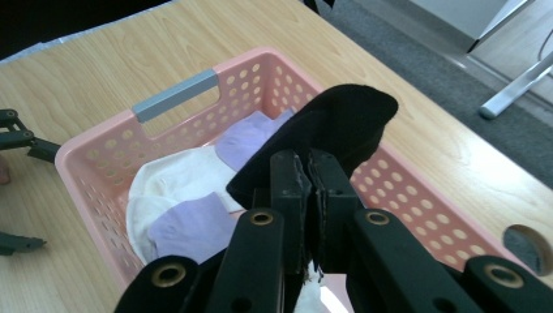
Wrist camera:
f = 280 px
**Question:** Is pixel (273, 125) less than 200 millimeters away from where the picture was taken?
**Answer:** no

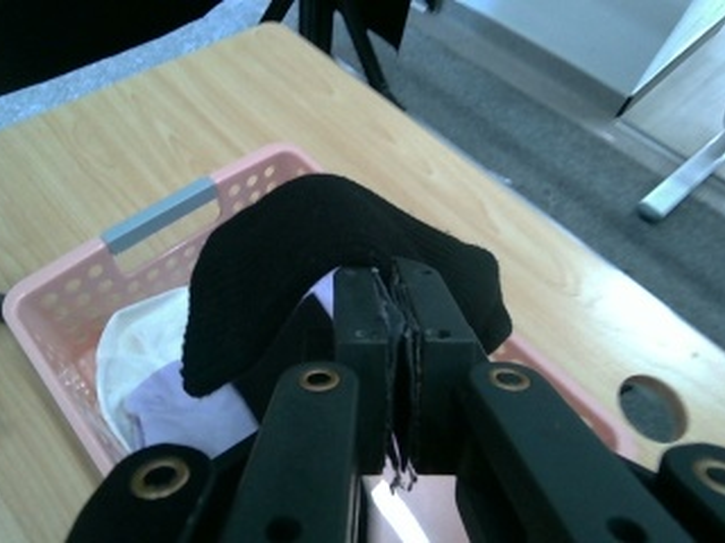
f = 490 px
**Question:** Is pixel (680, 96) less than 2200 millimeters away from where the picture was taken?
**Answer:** yes

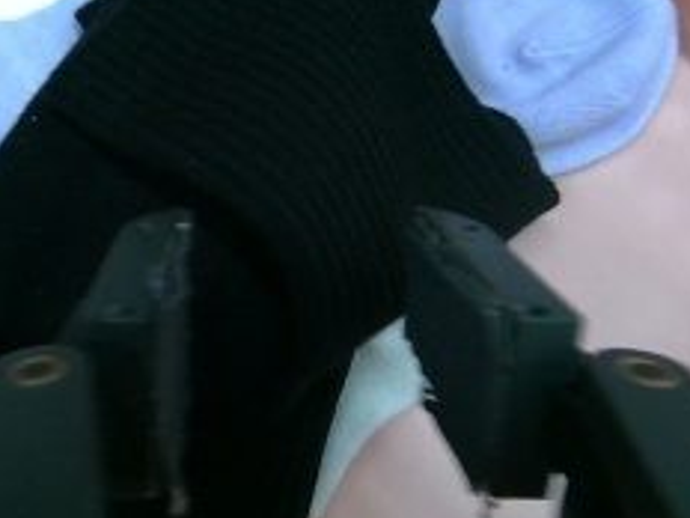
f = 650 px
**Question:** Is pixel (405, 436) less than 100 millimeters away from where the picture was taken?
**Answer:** no

